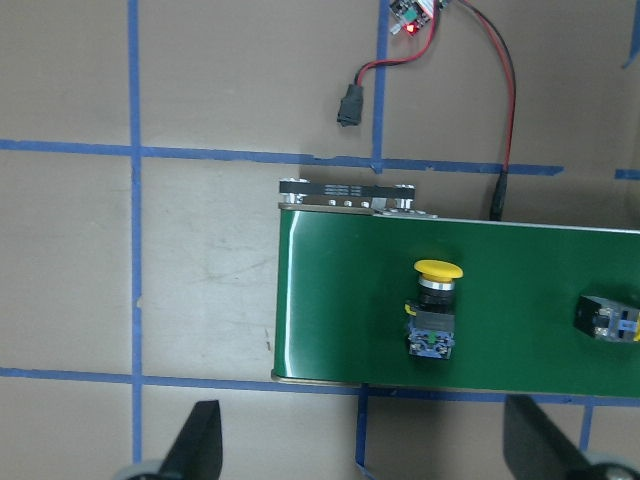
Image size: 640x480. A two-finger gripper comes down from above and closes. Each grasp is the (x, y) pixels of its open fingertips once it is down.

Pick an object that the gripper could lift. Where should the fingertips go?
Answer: [[394, 301], [463, 313]]

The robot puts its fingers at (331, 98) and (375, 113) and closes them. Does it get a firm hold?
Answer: Yes

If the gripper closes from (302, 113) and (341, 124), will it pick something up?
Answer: No

